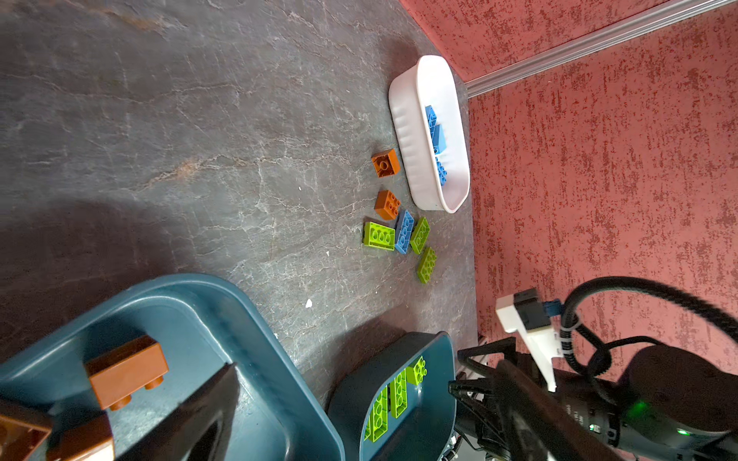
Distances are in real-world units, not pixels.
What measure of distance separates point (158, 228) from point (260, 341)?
0.108m

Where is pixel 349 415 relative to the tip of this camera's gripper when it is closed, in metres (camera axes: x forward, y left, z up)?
(0.178, 0.016, -0.132)

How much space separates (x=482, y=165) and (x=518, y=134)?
0.402 feet

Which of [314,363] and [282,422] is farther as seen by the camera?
[314,363]

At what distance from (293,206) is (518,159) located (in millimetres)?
721

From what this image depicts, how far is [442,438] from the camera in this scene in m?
0.411

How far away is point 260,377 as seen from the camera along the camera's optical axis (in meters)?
0.232

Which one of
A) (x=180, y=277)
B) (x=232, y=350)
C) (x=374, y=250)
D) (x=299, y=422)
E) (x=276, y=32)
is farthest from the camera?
(x=374, y=250)

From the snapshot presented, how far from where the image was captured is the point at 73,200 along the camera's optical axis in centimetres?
15.9

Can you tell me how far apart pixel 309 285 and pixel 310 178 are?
11.5 cm

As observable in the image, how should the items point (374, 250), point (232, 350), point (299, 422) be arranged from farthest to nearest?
point (374, 250), point (299, 422), point (232, 350)

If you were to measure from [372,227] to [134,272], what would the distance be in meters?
0.262

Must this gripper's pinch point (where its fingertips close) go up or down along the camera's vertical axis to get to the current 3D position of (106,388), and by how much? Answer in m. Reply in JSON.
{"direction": "down", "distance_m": 0.031}

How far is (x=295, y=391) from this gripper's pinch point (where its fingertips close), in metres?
0.146

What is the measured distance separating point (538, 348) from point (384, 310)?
203 millimetres

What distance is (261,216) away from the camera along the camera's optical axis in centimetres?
25.4

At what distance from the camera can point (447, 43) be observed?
25.01 inches

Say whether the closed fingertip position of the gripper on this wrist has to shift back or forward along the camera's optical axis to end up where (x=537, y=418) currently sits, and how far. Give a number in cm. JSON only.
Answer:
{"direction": "back", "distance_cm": 2.3}

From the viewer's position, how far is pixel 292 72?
28.9cm

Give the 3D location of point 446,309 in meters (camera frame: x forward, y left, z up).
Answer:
(0.586, -0.182, -0.171)

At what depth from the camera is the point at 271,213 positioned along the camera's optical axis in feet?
0.860

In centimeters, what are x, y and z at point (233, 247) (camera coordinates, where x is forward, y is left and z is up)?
(23.3, 11.9, -1.6)

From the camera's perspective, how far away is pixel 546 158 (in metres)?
0.710

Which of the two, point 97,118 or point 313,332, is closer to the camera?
point 97,118

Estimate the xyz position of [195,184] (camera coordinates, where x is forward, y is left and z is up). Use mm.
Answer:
(211, 139, 34)

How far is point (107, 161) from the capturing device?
0.172m

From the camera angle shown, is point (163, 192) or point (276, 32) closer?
point (163, 192)
